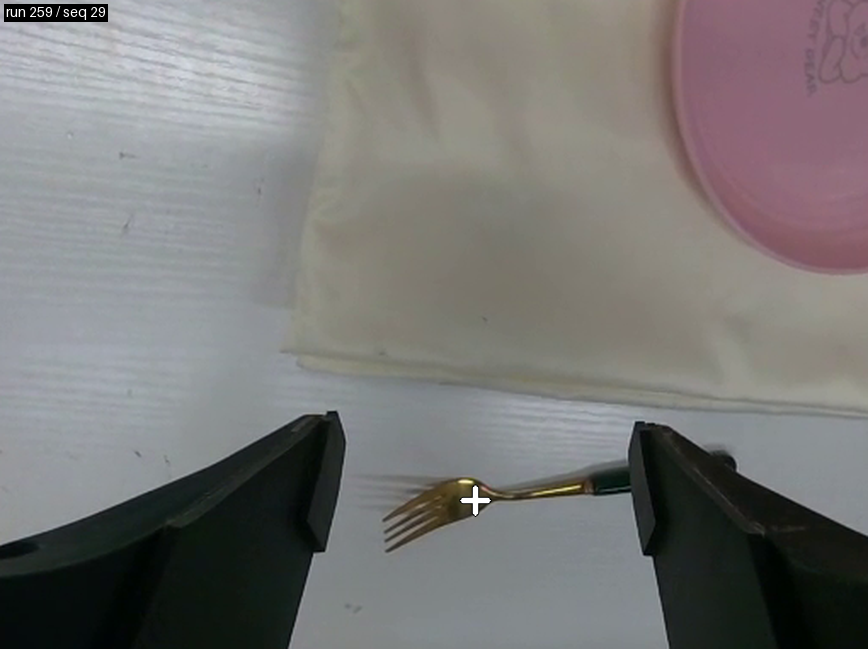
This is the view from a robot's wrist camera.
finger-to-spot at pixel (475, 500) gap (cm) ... 19.4
